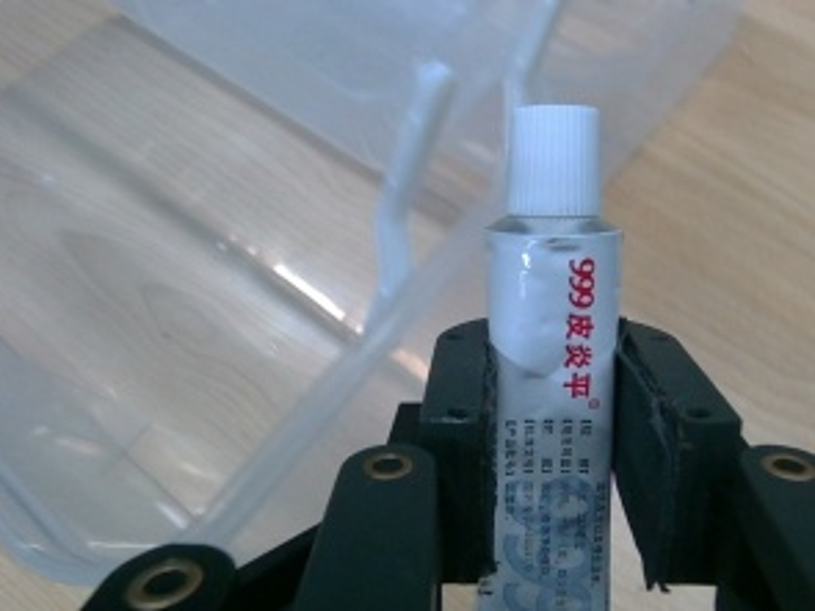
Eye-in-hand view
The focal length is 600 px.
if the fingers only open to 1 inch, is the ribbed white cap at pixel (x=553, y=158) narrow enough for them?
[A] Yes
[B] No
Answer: A
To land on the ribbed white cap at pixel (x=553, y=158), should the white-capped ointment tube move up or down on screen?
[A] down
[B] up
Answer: B
